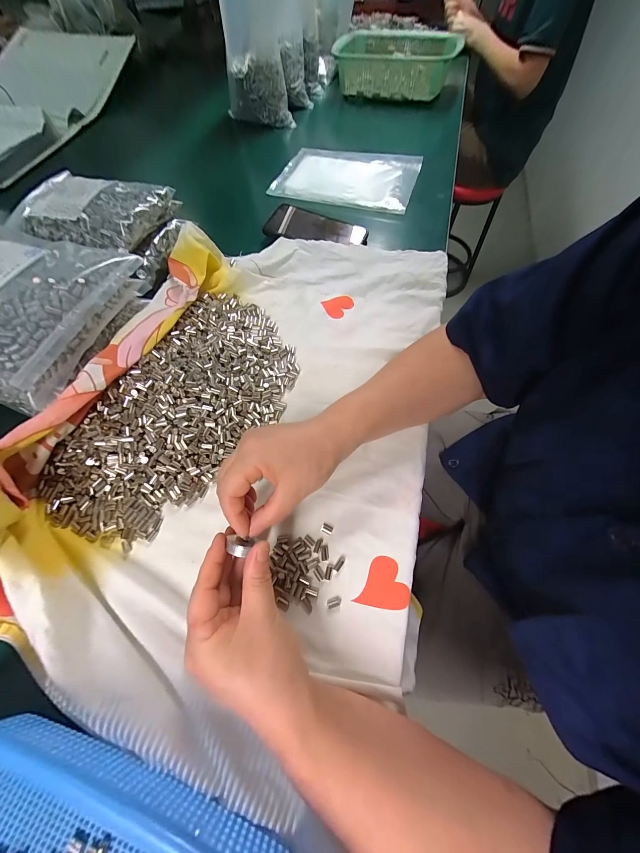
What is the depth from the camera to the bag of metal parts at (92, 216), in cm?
37.7
